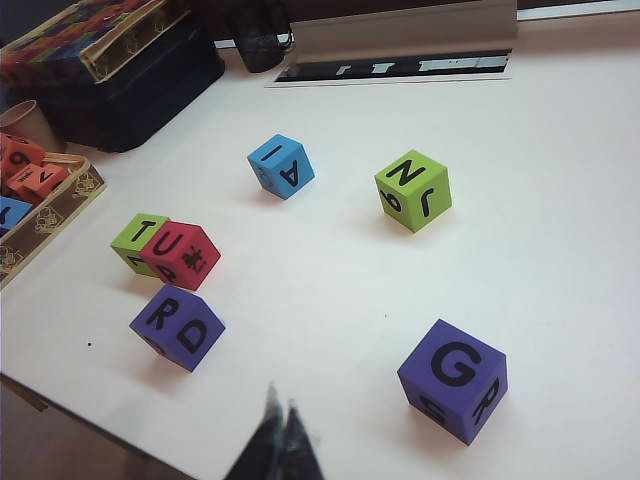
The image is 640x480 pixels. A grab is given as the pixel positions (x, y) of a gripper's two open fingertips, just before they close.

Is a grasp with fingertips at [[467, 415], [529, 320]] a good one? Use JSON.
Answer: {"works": false, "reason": "finger_hits_object"}

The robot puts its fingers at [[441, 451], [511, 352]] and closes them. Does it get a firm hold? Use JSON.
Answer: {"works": true}

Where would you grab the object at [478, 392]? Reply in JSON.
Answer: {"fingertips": [[423, 436], [485, 339]]}

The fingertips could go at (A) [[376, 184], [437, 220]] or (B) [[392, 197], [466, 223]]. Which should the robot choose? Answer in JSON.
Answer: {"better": "A", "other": "finger_hits_object"}

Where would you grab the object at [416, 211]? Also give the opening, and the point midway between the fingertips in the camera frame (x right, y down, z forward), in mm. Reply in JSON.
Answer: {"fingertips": [[373, 199], [456, 183]], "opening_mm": 84, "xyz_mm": [90, -48, 464]}

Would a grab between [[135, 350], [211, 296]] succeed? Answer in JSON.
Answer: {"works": true}

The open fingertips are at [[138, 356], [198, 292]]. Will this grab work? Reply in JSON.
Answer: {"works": true}

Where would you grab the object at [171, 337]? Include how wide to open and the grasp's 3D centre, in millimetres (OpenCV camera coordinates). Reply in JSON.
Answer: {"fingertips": [[148, 366], [213, 297]], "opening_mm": 83, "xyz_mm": [-135, 87, 428]}

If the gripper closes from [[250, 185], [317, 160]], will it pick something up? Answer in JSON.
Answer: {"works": true}

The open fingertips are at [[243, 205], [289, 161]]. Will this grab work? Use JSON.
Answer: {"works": false, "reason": "finger_hits_object"}

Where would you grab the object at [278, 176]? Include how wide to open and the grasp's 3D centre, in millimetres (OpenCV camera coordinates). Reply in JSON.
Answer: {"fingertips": [[256, 190], [307, 150]], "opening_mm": 85, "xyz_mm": [-54, -84, 559]}

